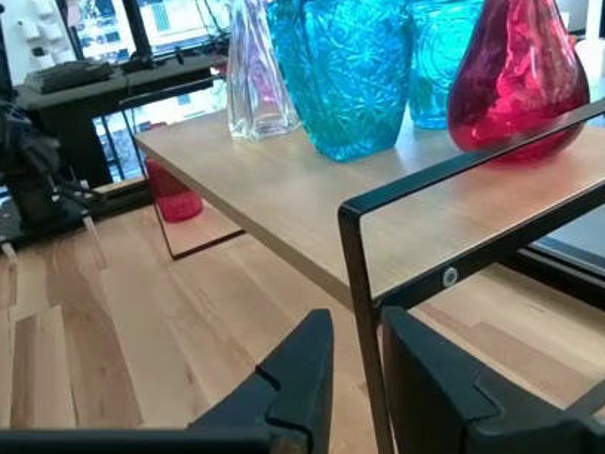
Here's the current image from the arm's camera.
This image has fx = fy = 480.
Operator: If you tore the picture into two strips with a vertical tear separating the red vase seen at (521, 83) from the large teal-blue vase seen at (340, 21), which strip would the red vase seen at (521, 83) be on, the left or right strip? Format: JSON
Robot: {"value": "right"}
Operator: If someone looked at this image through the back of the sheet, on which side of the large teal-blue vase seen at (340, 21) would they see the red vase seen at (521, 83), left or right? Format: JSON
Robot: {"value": "left"}
